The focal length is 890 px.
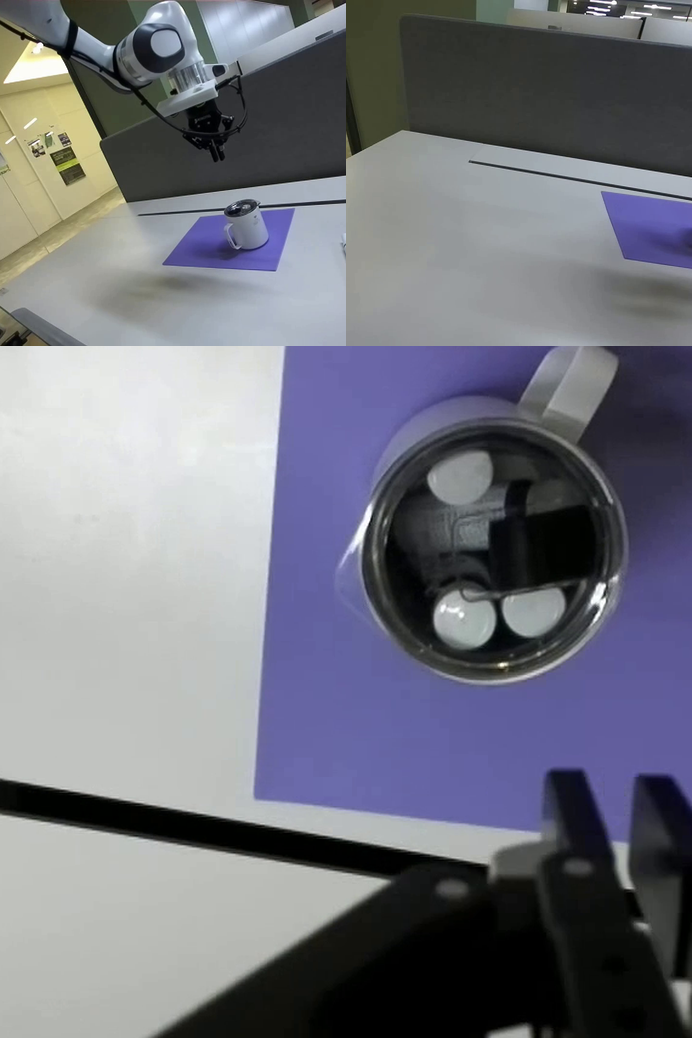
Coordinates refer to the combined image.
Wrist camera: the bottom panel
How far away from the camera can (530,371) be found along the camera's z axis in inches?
13.83

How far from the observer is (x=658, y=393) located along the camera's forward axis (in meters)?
0.350

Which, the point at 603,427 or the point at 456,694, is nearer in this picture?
the point at 603,427

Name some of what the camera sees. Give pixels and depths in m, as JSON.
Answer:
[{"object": "lid", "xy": [450, 542], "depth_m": 0.294}, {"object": "handle", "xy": [572, 386], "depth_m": 0.276}]

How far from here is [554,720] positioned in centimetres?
40.6

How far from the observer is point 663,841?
0.461ft

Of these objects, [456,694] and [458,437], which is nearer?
[458,437]

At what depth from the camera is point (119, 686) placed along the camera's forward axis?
16.46 inches

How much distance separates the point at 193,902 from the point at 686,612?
0.280 metres

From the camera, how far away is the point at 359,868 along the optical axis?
45.3cm

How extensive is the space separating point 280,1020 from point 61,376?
33.3 cm

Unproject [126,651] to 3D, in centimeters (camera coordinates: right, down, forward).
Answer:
(-9.6, -1.8, 41.1)

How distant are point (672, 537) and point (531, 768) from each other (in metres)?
0.124

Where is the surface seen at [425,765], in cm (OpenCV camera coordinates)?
(3.8, 3.5, 42.0)

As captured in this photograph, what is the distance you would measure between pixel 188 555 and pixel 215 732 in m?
0.083

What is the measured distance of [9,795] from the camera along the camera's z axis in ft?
1.487

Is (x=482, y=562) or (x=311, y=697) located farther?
(x=311, y=697)

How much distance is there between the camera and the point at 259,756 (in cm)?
42.5
